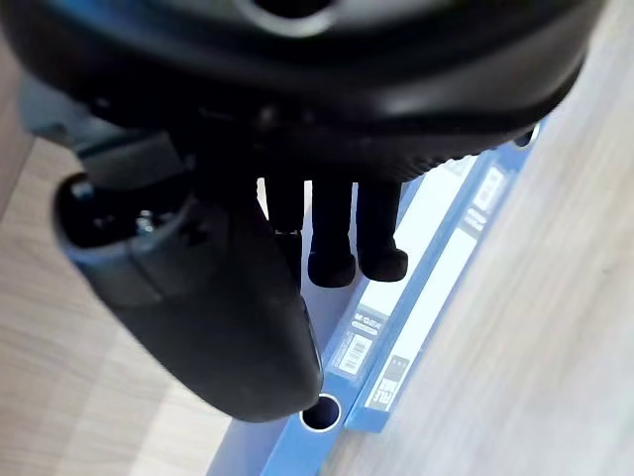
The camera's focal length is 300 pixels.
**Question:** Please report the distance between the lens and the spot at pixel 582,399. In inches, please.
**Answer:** 4.7

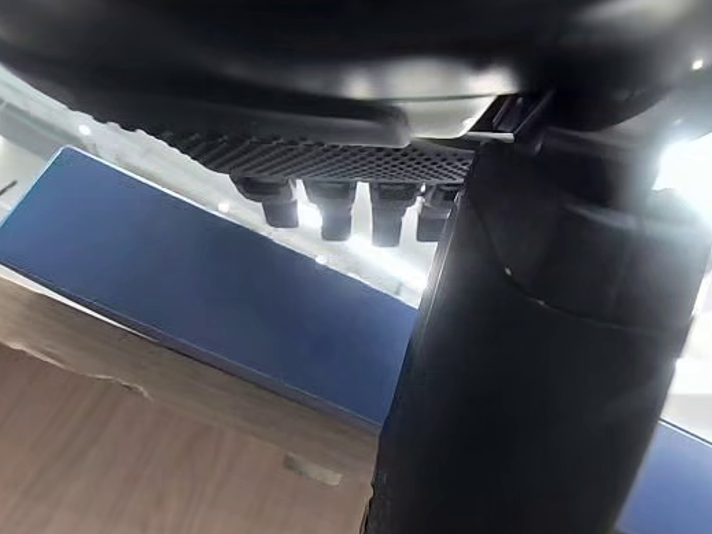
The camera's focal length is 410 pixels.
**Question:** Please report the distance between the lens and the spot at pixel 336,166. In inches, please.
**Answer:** 3.7

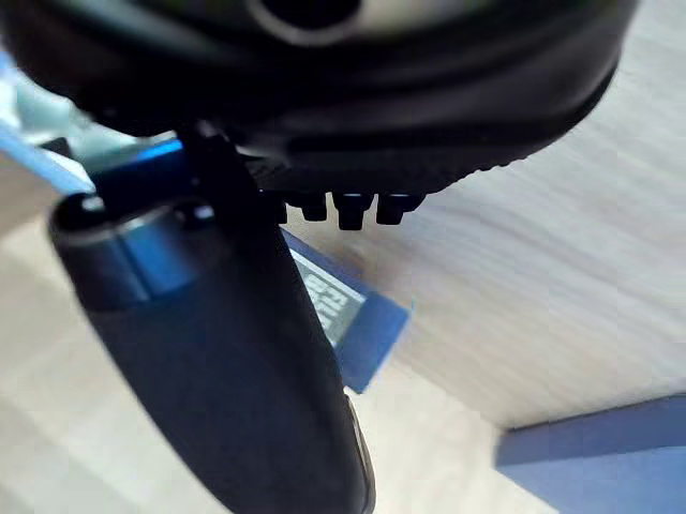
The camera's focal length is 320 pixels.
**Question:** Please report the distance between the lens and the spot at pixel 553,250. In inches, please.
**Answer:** 8.0

